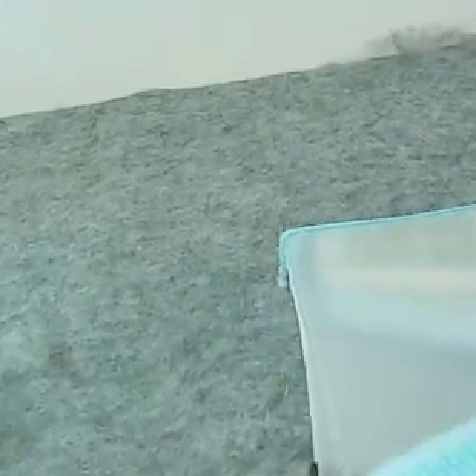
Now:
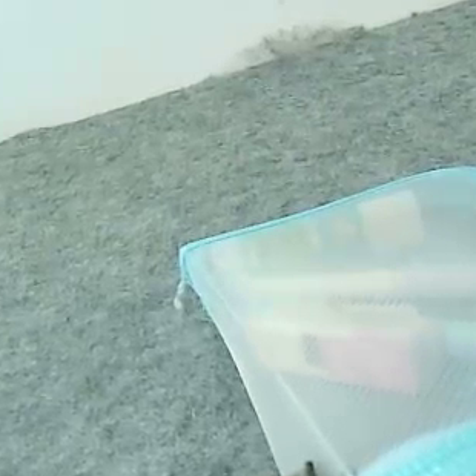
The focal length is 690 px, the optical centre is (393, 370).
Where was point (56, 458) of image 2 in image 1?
[149, 412]
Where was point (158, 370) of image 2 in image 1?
[255, 343]
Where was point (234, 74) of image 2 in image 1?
[356, 63]
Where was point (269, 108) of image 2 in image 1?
[387, 102]
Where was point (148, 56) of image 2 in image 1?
[276, 34]
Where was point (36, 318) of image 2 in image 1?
[141, 273]
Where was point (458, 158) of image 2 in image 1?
out of view
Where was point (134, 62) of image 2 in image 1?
[262, 38]
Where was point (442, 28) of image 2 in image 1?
out of view
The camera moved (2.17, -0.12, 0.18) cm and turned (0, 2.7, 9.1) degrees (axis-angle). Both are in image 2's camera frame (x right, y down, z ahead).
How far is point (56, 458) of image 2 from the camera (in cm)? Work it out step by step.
Same point in image 1: (149, 412)
Lens distortion: small
Corrected for the turn = (149, 412) rotated by (0, -2.7, -9.1) degrees = (122, 454)
Parallax in x = 122 − 56 = 66 px
Pixels from centre = 122 − 393 = -271 px
Depth = (focal length × move right − pixels from centre × move ahead) / parallax = (690 × 2.17 − (-271) × 0.18) / 66 = (1497.3 − (-48.78)) / 66 = 1546.08 / 66 = 23.4 cm
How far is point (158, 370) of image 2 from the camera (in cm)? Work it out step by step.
Same point in image 1: (255, 343)
Lens distortion: small
Corrected for the turn = (255, 343) rotated by (0, -2.7, -9.1) degrees = (218, 368)
Parallax in x = 218 − 158 = 60 px
Pixels from centre = 218 − 393 = -175 px
Depth = (focal length × move right − pixels from centre × move ahead) / parallax = (690 × 2.17 − (-175) × 0.18) / 60 = (1497.3 − (-31.5)) / 60 = 1528.8 / 60 = 25.5 cm
